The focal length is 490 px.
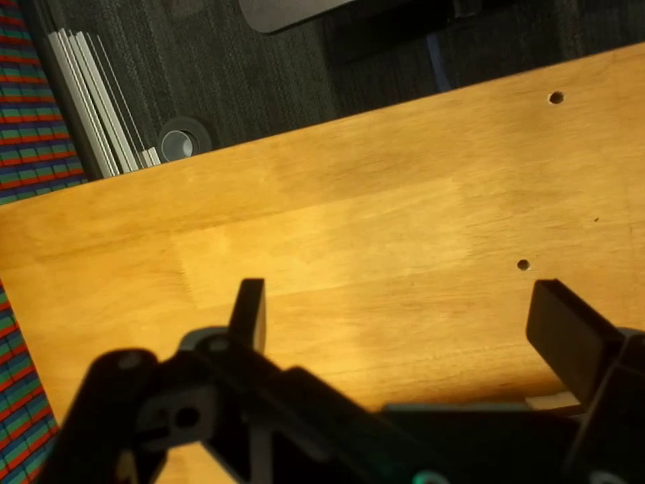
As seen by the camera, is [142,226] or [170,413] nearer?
[170,413]

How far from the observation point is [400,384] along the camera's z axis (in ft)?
1.52

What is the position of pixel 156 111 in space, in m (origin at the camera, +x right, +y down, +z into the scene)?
(-0.402, -0.315, 1.186)

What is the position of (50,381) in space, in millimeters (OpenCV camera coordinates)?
(-308, 158, 548)

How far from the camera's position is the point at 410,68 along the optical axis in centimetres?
105.9

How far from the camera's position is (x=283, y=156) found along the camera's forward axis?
16.86 inches

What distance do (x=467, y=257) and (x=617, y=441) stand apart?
0.35 m

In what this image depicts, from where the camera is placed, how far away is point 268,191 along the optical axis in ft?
1.44

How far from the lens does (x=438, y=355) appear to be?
1.475 feet

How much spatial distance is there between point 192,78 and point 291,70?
0.24m

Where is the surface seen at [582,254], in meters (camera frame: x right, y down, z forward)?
(0.209, 0.010, 0.403)

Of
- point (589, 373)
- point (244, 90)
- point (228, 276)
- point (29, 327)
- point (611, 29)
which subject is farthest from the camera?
point (244, 90)

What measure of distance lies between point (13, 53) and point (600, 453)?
121.5cm

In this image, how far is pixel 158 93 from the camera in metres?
1.17

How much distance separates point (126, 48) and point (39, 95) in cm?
23.6

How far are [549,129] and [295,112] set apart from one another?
2.649ft

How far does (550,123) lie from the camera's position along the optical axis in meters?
0.38

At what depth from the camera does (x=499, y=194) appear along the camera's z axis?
0.40 metres

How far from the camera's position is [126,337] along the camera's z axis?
0.51 m

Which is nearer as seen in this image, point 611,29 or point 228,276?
point 228,276

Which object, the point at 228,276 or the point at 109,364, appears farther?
the point at 228,276

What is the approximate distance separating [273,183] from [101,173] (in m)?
0.89

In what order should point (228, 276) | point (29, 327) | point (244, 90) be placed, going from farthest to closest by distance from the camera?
point (244, 90)
point (29, 327)
point (228, 276)
